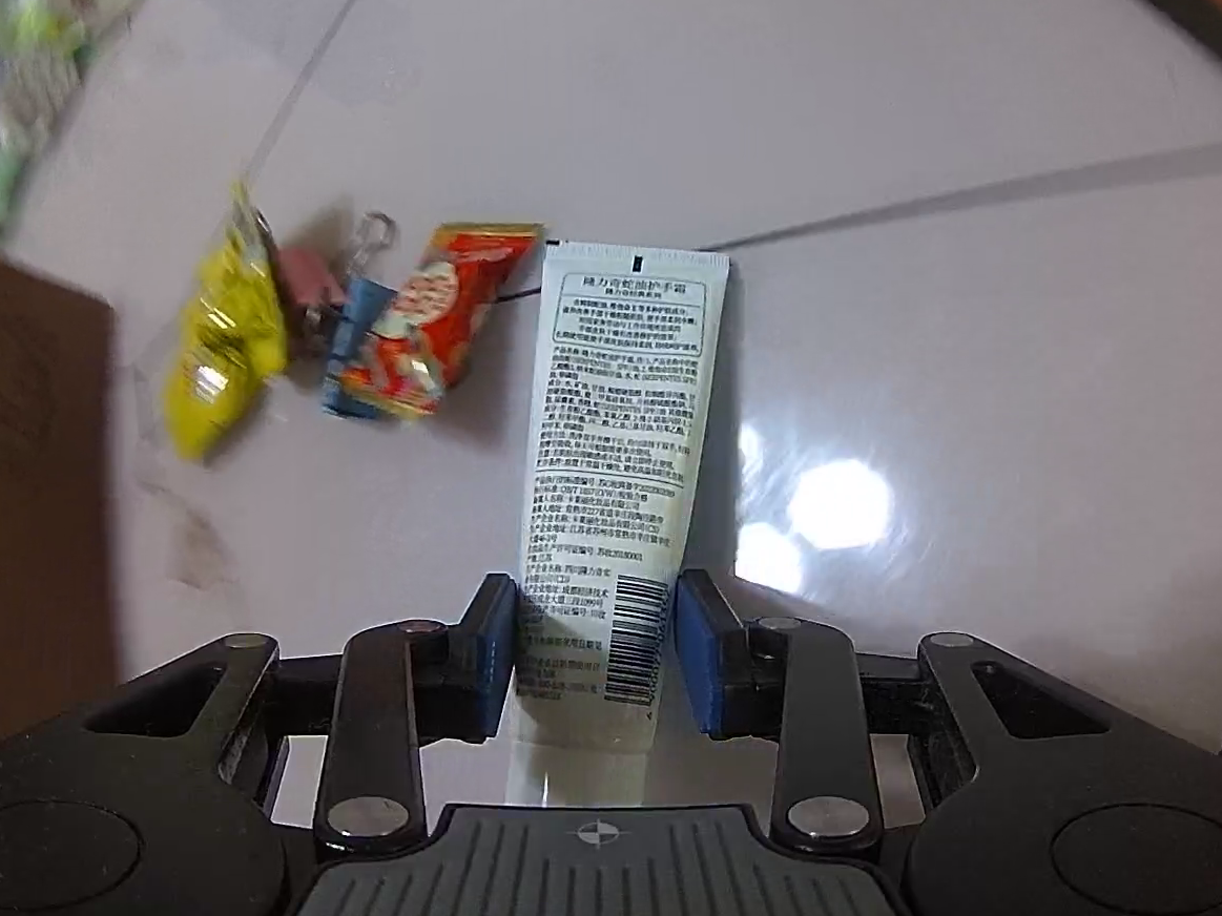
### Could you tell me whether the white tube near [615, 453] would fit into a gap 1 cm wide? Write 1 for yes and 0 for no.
0

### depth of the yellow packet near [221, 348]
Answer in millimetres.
280

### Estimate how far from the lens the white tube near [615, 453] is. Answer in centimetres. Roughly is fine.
15

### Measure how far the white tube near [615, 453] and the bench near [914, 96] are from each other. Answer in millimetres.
129

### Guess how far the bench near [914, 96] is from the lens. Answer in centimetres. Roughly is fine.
19

